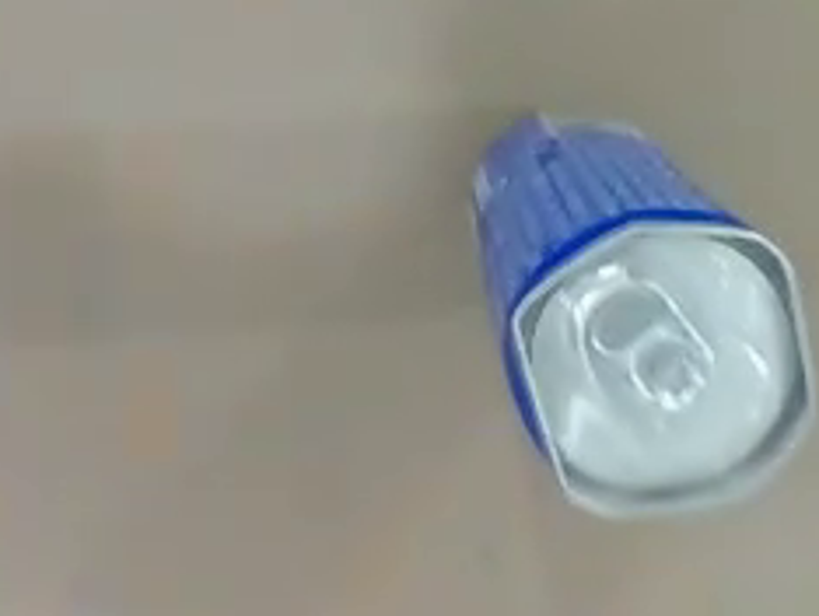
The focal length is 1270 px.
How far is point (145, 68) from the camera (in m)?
0.313
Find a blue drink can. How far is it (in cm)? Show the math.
Position in the image: (645, 306)
Opposite edges: (500, 332), (797, 282)
Size in pixels = √((797 − 500)² + (332 − 282)²) = 301 px
Physical size ≈ 5.0 cm
Depth = focal length × physical size / size in pixels = 1270 × 5.0 / 301 = 21.1 cm
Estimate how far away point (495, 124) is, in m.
0.328
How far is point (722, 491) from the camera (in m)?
0.211
